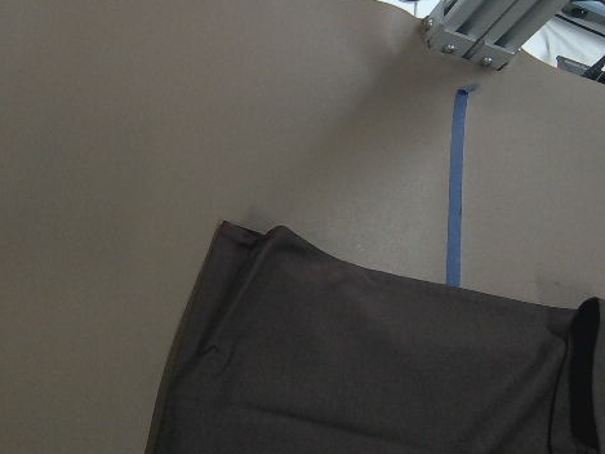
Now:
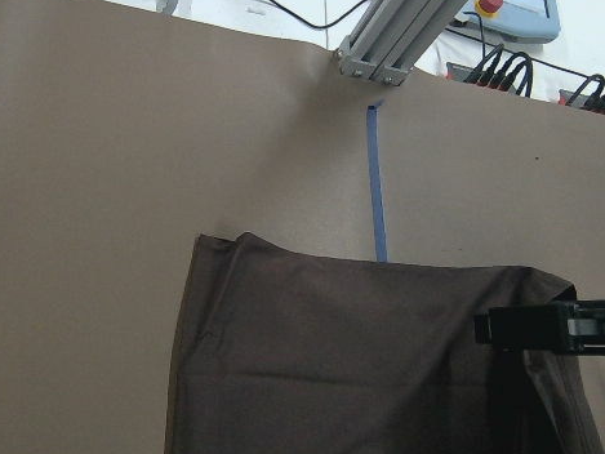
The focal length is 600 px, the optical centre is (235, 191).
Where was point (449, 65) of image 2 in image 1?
[560, 59]
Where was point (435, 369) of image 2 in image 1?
[506, 436]
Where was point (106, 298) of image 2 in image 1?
[92, 285]
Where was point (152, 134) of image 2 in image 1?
[183, 92]
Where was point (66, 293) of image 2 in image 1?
[43, 272]
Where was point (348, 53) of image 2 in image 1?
[441, 21]
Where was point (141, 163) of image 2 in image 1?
[163, 124]
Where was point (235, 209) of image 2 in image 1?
[272, 196]
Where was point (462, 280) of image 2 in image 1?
[555, 324]
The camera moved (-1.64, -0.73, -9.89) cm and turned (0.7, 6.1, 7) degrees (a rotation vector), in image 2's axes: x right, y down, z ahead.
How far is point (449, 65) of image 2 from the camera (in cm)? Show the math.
In image 1: (560, 59)
Lens distortion: small
Without the rotation = (560, 59) rotated by (-0.7, -6.1, -7) degrees = (464, 40)
Parallax in y = 40 - 65 = -25 px
Pixels from centre = 40 - 191 = -151 px
Depth = (focal length * move down - pixels from centre * move ahead) / parallax = (600 * (-0.73) - (-151) * (-9.89)) / (-25) = (-438 - 1493.39) / (-25) = -1931.39 / (-25) = 77.3 cm
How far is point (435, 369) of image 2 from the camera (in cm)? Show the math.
In image 1: (506, 436)
Lens distortion: small
Without the rotation = (506, 436) rotated by (-0.7, -6.1, -7) degrees = (460, 404)
Parallax in y = 404 - 369 = 35 px
Pixels from centre = 404 - 191 = 213 px
Depth = (focal length * move down - pixels from centre * move ahead) / parallax = (600 * (-0.73) - 213 * (-9.89)) / 35 = (-438 - (-2106.57)) / 35 = 1668.57 / 35 = 47.7 cm
